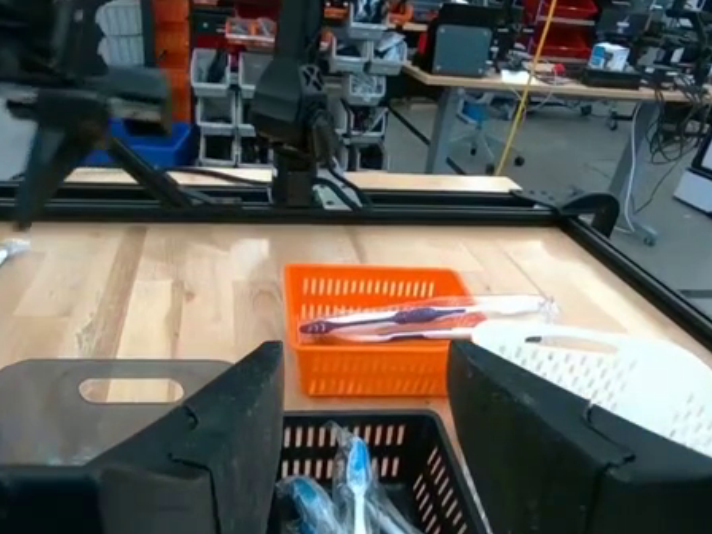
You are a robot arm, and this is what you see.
[INFO] the surface at [708, 277] depth estimate (feet): 8
[INFO] camera range to the surface at [652, 88] (feet): 8
[INFO] the surface at [595, 67] depth value (feet): 8
[INFO] camera distance difference the surface at [339, 11] vs the surface at [94, 274] (feet): 5
[INFO] the surface at [398, 75] depth from viewpoint (feet): 7
